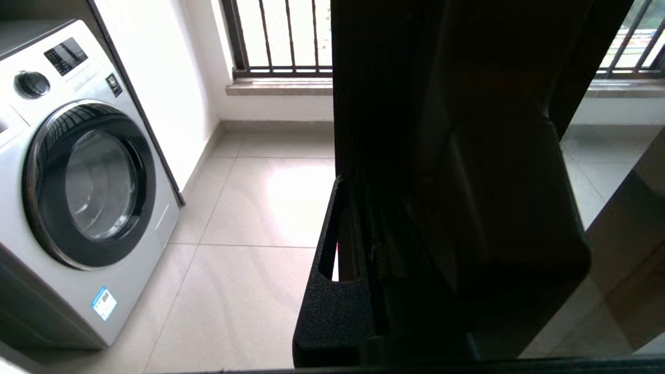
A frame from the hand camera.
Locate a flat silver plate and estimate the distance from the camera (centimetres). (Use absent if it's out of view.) absent
